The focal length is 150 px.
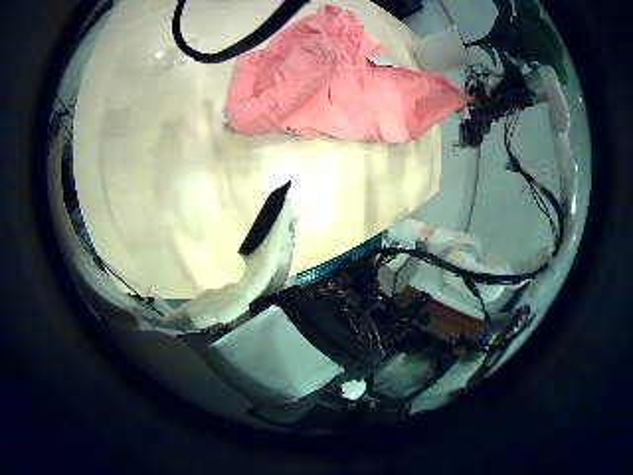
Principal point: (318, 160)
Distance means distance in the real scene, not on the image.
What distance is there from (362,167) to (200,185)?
0.314m

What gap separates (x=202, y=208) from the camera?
18.6cm

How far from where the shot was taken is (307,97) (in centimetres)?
23.1

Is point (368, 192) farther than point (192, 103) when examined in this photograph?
Yes

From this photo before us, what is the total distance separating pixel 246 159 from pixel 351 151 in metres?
0.205

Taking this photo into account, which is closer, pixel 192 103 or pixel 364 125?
pixel 192 103

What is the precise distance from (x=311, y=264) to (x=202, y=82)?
0.397 metres

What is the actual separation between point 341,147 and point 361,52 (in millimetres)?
237

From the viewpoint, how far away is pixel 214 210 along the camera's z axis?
0.639 ft

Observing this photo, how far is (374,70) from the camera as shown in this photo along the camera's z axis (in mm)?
317

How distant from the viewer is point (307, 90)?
229 millimetres

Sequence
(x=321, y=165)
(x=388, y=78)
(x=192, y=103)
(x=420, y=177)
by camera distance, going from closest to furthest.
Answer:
(x=192, y=103)
(x=321, y=165)
(x=388, y=78)
(x=420, y=177)

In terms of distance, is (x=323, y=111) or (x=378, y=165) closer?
(x=323, y=111)

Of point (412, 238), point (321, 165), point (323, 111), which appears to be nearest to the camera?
point (323, 111)

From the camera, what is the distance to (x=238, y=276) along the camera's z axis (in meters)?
0.212

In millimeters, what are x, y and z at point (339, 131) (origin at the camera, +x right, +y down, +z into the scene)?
(38, -54, 276)

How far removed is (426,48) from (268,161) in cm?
67.7

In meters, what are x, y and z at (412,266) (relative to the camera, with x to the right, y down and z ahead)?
(0.811, 0.917, 0.980)

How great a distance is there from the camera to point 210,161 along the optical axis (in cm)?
19.0

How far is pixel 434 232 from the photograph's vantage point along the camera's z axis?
35.0cm

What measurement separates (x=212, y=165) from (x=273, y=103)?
0.420 ft

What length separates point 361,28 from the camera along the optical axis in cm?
29.5

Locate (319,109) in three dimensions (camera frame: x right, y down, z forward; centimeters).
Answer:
(0.1, -8.7, 24.9)
